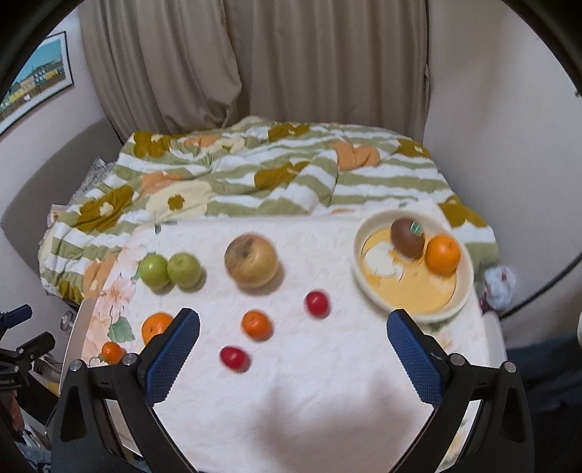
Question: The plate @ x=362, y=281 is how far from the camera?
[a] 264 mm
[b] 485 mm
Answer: [a] 264 mm

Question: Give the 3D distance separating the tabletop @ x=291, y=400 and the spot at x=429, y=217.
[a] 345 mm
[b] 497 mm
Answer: [a] 345 mm

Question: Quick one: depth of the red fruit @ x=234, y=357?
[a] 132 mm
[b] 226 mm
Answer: [b] 226 mm

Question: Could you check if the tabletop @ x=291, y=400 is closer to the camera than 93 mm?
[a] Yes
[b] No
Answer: [b] No

